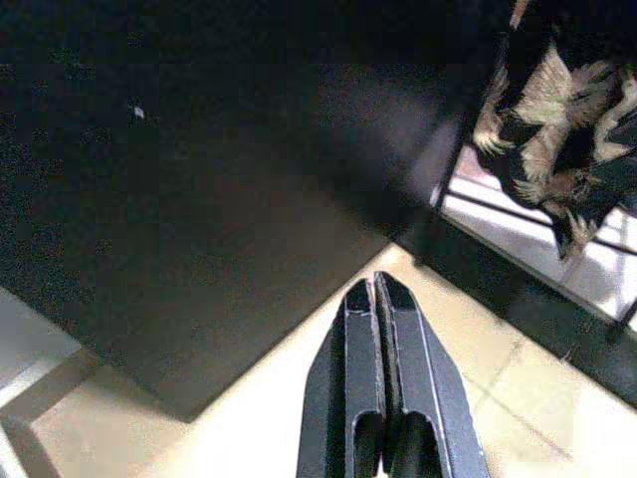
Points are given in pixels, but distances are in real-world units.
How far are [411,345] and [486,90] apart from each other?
0.711m

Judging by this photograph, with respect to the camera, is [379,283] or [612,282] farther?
[612,282]

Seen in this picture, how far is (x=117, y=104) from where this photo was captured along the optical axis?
0.298 metres

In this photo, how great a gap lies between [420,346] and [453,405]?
0.013m

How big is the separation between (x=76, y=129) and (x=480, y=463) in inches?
12.68

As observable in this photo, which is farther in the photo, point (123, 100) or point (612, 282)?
point (612, 282)

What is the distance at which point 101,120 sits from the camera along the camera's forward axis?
29.7cm

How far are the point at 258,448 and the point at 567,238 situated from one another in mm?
632

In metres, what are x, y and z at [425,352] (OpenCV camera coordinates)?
(0.020, 0.023, 0.079)

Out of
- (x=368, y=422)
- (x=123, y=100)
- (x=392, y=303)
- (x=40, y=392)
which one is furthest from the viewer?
(x=40, y=392)

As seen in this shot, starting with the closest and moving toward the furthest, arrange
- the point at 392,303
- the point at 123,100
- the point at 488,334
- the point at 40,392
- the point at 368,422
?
the point at 368,422, the point at 392,303, the point at 123,100, the point at 40,392, the point at 488,334

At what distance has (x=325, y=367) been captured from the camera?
0.259 ft

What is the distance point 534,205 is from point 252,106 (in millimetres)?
486

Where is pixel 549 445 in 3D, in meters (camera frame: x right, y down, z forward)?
(0.408, 0.375, 0.715)

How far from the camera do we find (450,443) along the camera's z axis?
0.064 meters

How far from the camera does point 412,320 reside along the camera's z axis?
0.086 meters

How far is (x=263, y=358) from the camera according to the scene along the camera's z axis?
807 mm

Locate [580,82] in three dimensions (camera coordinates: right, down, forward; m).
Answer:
(0.324, -0.191, 0.502)

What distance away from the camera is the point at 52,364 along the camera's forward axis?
728 millimetres

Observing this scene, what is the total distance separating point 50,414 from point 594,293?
114.3 centimetres

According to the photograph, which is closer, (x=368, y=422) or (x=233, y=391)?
(x=368, y=422)

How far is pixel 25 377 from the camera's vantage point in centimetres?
71.6

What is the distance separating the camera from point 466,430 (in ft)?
0.218
